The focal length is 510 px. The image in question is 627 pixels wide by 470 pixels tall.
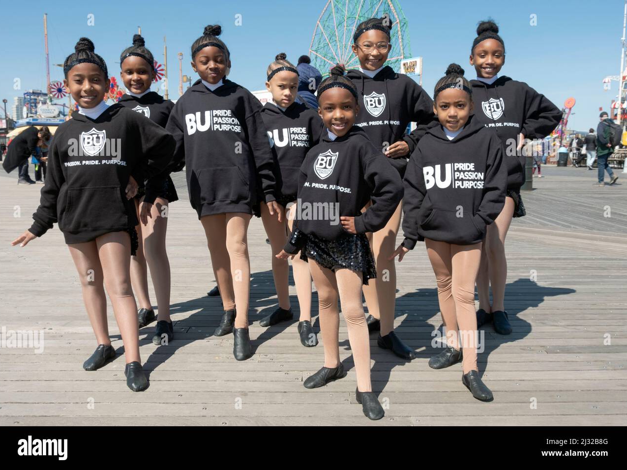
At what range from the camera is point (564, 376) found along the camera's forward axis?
3213 mm

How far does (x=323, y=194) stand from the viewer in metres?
2.89

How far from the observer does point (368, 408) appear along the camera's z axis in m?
2.71

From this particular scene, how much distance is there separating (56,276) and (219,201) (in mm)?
3227

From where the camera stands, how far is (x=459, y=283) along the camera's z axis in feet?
10.2

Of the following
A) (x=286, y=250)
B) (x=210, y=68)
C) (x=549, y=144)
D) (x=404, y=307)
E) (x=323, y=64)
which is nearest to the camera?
(x=286, y=250)

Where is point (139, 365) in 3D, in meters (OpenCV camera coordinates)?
(-1.08, 0.81, 3.20)

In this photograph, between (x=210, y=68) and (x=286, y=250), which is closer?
(x=286, y=250)

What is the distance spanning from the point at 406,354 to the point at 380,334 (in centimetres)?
26

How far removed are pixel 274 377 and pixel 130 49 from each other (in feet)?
8.95

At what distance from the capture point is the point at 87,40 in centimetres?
343

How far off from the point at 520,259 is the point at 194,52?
494cm

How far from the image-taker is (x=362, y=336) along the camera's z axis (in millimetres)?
2860

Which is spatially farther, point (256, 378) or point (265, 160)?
point (265, 160)

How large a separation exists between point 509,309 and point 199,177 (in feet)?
9.71

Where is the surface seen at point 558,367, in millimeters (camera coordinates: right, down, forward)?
(1615, 869, 3373)

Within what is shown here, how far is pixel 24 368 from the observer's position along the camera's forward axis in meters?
3.35

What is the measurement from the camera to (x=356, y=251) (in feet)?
9.44

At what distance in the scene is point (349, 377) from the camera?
324 centimetres

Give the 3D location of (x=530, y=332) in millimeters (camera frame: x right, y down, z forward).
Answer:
(1703, 767, 4026)

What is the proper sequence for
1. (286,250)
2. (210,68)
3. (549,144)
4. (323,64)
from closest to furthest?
(286,250), (210,68), (549,144), (323,64)

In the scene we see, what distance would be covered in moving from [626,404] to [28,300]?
495cm

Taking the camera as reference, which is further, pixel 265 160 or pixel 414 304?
pixel 414 304
